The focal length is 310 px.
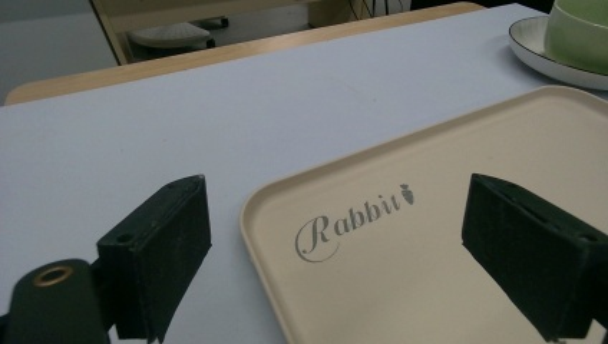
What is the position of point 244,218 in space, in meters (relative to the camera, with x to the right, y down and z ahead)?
(-0.038, 0.031, 0.206)

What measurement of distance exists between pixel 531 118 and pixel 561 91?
0.062 metres

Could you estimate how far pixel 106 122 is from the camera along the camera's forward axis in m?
0.300

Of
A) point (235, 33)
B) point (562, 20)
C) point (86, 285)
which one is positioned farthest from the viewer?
point (235, 33)

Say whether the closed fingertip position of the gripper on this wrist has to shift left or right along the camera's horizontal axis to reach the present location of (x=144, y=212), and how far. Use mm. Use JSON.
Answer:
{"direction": "left", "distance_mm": 49}

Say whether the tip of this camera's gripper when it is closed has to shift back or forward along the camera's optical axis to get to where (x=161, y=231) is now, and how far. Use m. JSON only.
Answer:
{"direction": "back", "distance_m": 0.043}

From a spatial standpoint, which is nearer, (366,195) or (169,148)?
(366,195)

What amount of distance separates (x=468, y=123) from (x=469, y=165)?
0.197 feet

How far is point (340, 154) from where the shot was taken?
10.50 inches

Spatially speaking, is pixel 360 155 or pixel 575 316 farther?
pixel 360 155

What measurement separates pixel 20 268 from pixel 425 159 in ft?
0.964

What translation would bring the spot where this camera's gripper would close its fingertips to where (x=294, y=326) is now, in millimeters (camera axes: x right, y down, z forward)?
(-15, 76, 54)

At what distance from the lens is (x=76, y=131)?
0.290 m

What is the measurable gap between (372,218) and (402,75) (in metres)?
0.220

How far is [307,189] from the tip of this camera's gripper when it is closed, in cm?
12.4

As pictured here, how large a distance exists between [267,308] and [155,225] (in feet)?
0.406

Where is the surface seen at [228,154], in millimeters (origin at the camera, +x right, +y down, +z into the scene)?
(-63, -15, 267)

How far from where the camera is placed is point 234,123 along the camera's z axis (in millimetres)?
298

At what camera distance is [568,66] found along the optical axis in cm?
32.1

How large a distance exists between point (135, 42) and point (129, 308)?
1.874 m

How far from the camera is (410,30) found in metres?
0.468

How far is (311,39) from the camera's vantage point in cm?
47.6

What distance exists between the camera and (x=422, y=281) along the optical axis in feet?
0.604

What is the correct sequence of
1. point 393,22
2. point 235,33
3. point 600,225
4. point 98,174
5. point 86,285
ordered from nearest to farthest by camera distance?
point 86,285, point 600,225, point 98,174, point 393,22, point 235,33

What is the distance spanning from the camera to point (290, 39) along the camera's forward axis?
0.476m

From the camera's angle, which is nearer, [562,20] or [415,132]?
[415,132]

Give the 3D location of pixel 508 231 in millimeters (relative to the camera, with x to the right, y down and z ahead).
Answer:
(53, 15, 79)
